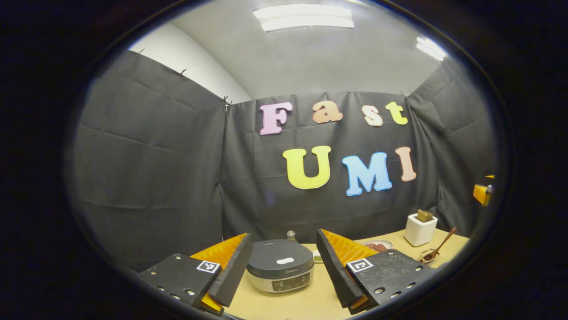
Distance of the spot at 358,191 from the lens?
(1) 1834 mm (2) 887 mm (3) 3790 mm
(2) 887 mm
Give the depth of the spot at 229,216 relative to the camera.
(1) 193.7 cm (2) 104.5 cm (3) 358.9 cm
(2) 104.5 cm
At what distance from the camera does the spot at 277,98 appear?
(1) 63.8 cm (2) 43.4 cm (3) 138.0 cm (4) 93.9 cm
(3) 138.0 cm
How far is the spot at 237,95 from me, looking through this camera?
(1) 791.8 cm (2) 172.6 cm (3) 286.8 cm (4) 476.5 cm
(3) 286.8 cm
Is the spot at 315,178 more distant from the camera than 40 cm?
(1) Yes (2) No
(1) Yes
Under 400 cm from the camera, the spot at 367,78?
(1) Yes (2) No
(1) Yes
